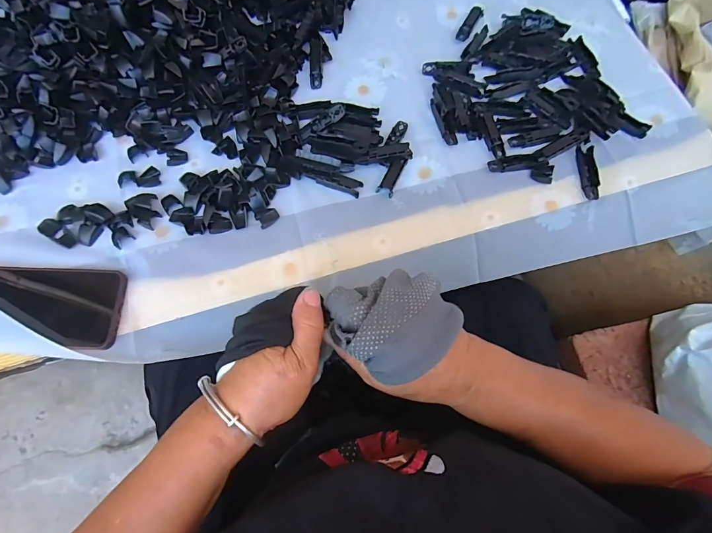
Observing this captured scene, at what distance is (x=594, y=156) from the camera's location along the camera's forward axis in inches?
17.28

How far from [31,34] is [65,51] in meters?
0.044

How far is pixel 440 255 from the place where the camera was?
402 millimetres

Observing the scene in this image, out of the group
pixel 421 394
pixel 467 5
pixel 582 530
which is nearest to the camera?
pixel 582 530

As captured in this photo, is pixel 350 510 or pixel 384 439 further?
pixel 384 439

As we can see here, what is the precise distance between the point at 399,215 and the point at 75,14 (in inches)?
16.26

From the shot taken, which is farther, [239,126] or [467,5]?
[467,5]

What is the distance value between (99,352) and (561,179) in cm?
50.3

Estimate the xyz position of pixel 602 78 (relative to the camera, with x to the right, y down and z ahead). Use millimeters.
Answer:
(299, -229, 485)

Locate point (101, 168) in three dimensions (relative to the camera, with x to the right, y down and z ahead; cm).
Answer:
(-28.4, -10.9, 41.1)

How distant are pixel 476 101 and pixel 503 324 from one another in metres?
0.264

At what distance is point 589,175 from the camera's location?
1.408ft

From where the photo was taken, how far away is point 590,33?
0.510 m

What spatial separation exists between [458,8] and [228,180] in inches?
15.40

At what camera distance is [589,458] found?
0.264 meters

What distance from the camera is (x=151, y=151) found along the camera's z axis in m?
0.420

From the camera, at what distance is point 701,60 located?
56.9cm

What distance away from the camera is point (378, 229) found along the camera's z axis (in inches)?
15.60

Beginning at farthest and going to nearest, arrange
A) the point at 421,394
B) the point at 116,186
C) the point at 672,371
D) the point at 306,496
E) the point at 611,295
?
the point at 611,295 → the point at 672,371 → the point at 116,186 → the point at 421,394 → the point at 306,496

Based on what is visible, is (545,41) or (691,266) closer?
(545,41)

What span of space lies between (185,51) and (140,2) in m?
0.067

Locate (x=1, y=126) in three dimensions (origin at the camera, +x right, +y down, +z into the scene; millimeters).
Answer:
(-392, -155, 403)

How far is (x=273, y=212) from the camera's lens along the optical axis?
0.400m
